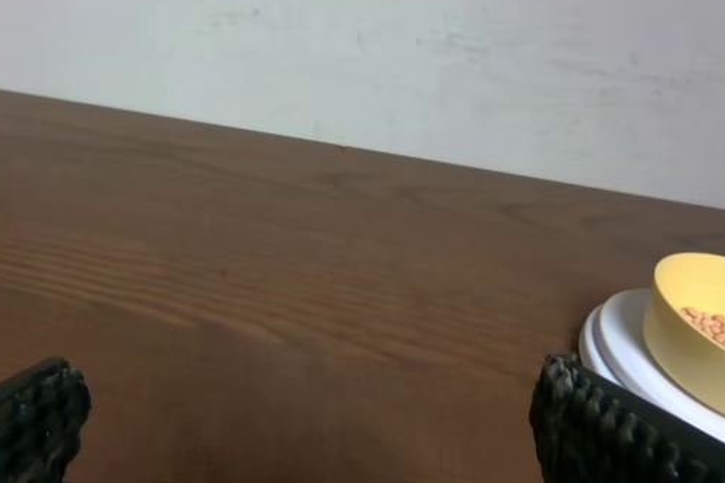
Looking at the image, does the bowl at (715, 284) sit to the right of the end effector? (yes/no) yes
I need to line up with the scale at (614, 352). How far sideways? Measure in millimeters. 193 mm to the right
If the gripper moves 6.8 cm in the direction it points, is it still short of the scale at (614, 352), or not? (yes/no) yes
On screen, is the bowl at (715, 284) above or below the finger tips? above
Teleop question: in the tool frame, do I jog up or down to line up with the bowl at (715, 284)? down
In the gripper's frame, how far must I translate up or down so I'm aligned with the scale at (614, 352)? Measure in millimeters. 137 mm down
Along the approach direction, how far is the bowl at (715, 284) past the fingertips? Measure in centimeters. 20.1 cm
